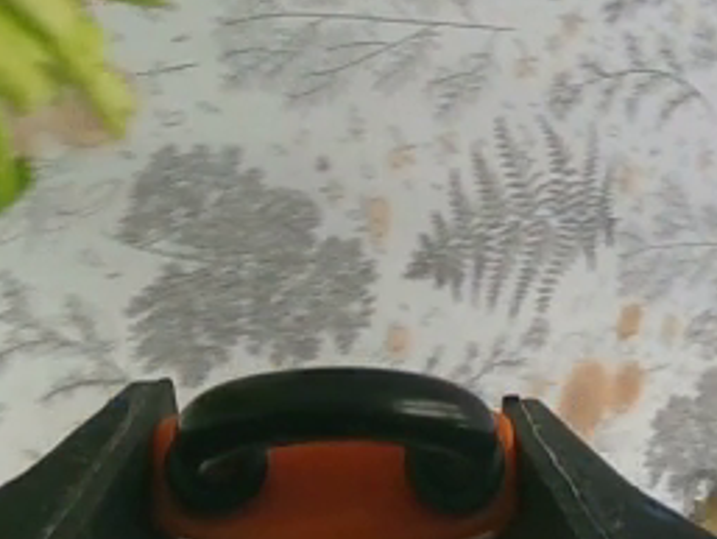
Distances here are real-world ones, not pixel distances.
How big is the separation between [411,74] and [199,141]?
0.11 metres

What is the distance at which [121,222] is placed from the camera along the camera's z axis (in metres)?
0.38

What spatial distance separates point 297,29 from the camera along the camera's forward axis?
0.42 meters

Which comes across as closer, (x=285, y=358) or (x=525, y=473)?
(x=525, y=473)

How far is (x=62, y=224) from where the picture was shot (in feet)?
1.19

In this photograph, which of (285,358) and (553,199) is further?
(553,199)

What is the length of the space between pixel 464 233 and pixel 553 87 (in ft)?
0.29

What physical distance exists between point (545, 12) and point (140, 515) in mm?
437

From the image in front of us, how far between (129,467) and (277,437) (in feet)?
0.05

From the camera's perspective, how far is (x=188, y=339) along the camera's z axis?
0.41 meters

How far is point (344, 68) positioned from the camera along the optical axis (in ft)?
1.43

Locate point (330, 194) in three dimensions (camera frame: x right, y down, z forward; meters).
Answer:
(-0.011, -0.030, 0.442)

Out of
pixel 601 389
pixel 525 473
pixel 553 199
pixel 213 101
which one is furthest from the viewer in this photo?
pixel 601 389

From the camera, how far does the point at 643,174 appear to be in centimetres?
59.2

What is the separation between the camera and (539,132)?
1.728 ft

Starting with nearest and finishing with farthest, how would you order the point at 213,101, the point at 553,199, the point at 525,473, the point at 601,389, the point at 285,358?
the point at 525,473 → the point at 213,101 → the point at 285,358 → the point at 553,199 → the point at 601,389

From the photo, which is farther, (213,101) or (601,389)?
(601,389)

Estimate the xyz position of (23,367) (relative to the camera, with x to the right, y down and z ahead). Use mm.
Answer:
(-111, 32, 361)

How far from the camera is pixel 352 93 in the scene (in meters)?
0.44

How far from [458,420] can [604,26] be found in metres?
0.47

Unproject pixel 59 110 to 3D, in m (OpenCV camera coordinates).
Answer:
(-0.097, -0.052, 0.356)

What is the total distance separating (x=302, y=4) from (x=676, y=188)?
0.955 ft

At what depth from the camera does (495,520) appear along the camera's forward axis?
0.414 ft
